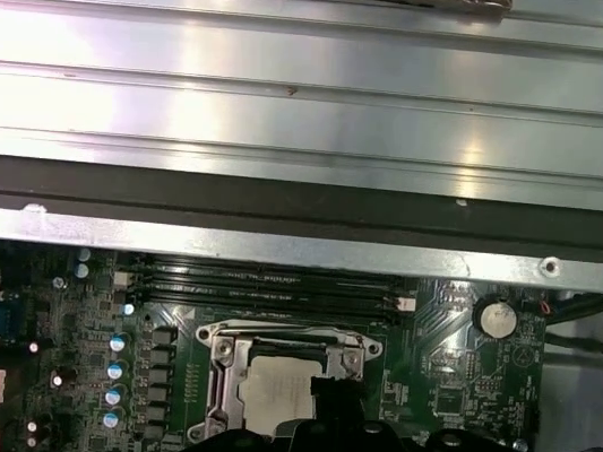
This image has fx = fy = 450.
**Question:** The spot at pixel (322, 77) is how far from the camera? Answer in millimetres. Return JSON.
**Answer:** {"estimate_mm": 279}

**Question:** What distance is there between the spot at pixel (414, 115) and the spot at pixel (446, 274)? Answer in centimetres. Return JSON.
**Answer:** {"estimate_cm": 19.8}

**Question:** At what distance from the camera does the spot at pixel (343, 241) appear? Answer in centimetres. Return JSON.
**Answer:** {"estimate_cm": 10.1}

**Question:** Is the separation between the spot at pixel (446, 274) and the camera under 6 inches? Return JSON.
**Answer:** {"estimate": true}

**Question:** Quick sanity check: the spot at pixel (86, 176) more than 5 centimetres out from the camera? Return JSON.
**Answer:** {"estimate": true}

